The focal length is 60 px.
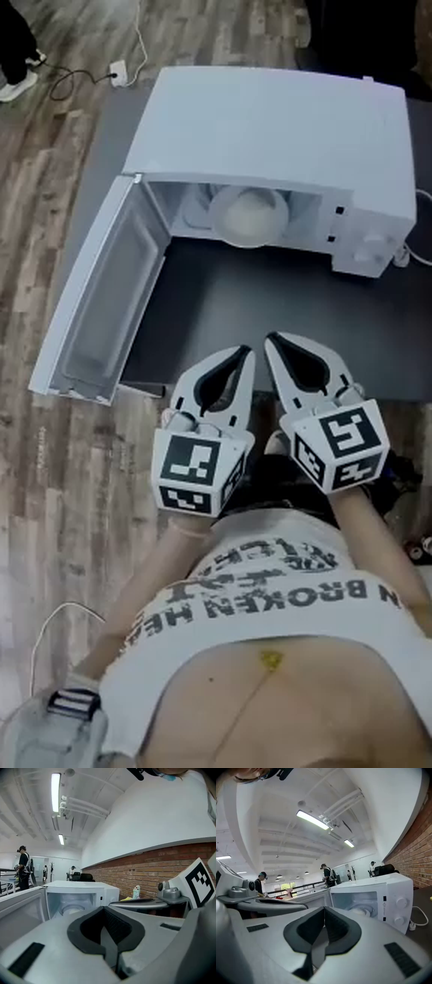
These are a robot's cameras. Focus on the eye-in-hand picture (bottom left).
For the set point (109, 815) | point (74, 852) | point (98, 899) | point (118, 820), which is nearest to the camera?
point (98, 899)

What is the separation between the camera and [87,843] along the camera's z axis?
10.680 ft

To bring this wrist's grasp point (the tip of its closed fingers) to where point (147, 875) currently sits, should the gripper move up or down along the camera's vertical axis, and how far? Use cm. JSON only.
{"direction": "up", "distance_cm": 5.8}

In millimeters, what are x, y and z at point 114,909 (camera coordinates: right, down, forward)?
(12, 53, 94)

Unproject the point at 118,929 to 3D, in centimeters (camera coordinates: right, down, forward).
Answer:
(1.4, 6.6, 6.6)

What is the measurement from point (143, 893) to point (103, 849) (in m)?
1.280

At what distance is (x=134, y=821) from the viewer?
2.407 ft

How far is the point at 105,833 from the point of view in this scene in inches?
57.55

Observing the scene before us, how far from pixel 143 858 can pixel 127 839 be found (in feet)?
1.267

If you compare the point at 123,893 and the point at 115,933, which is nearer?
the point at 115,933

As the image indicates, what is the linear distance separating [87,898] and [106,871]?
1083 mm

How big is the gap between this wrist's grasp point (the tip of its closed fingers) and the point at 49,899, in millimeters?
375

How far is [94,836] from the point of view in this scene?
2.194 m

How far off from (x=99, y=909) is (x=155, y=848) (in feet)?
2.746

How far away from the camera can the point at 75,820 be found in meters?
1.829

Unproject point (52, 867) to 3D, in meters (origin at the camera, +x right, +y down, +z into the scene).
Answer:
(-3.743, -0.579, 3.375)

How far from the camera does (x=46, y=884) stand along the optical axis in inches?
10.51

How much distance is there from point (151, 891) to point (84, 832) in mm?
3416

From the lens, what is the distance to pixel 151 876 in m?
0.714

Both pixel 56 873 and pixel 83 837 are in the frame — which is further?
pixel 56 873

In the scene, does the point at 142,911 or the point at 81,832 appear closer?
the point at 142,911

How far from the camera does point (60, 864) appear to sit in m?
3.719

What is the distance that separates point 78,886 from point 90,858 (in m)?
2.237

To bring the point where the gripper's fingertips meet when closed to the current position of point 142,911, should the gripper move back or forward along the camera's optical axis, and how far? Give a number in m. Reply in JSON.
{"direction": "back", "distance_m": 0.026}

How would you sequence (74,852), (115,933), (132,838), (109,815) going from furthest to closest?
(74,852) > (109,815) > (132,838) > (115,933)

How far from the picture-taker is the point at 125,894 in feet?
3.413

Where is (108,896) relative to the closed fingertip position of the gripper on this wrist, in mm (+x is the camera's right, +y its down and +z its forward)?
(10, 71, 264)
